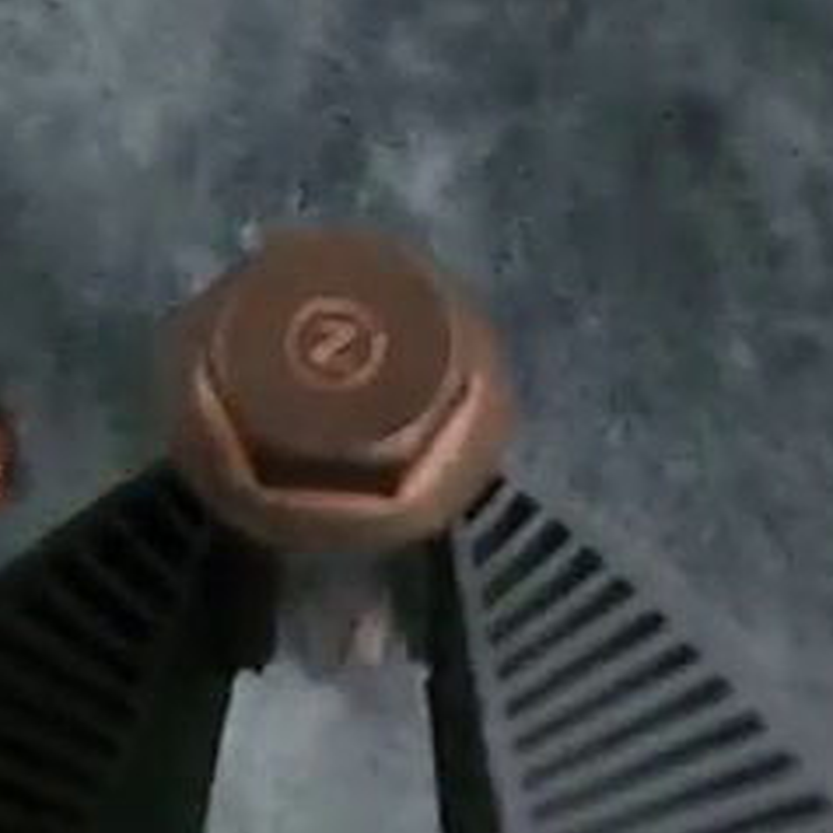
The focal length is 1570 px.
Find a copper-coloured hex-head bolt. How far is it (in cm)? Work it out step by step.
Position in the image: (334, 372)
Endpoints: (173, 388), (505, 388)
Span in pixels = 505 - 173 = 332 px
Real span ≈ 1.9 cm
Distance = focal length · real span / span in pixels = 1570 · 1.9 / 332 = 9.0 cm
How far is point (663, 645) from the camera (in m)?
0.093
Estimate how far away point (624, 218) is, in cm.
14.6
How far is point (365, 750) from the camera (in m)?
0.158
